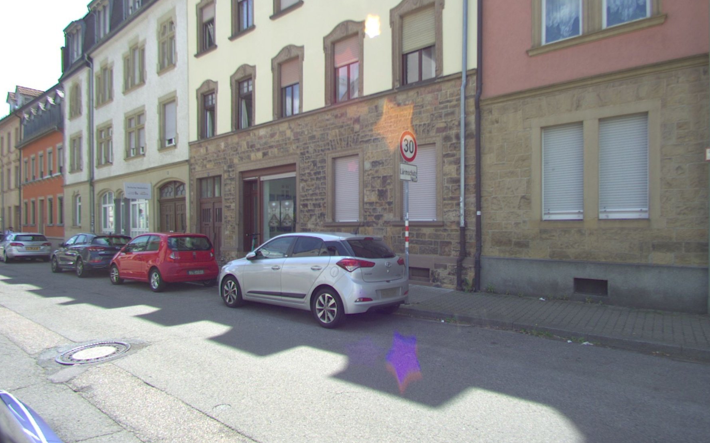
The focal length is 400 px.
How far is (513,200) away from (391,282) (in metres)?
3.49

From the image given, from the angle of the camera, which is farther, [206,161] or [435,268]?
[206,161]

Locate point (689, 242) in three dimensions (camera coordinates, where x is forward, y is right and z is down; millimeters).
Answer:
(6563, 5447, 340)

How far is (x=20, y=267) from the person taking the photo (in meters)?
17.7

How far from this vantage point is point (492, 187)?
8560 mm

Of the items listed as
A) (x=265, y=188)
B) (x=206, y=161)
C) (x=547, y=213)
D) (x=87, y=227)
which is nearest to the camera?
(x=547, y=213)

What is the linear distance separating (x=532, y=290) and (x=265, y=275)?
5223mm

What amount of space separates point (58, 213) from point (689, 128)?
3298 centimetres

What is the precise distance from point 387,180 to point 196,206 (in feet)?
30.8

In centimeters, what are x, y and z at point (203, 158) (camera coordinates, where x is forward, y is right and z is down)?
(1573, -597, -240)

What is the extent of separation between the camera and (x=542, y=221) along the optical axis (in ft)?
26.2

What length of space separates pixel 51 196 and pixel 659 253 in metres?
34.2

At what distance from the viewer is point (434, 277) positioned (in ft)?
30.6

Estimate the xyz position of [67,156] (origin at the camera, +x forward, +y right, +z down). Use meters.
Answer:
(25.25, -18.20, -4.04)

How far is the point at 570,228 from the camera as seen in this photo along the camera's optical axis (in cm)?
767

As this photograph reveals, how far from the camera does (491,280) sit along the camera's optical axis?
27.9 feet

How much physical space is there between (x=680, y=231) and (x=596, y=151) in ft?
6.06

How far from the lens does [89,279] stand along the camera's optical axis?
42.3 feet

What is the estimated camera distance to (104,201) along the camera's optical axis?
23.1 meters

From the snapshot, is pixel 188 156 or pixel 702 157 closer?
pixel 702 157

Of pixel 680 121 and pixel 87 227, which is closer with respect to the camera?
pixel 680 121

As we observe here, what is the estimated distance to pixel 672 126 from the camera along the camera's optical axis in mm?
6719

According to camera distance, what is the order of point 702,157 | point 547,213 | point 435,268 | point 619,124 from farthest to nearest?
point 435,268, point 547,213, point 619,124, point 702,157
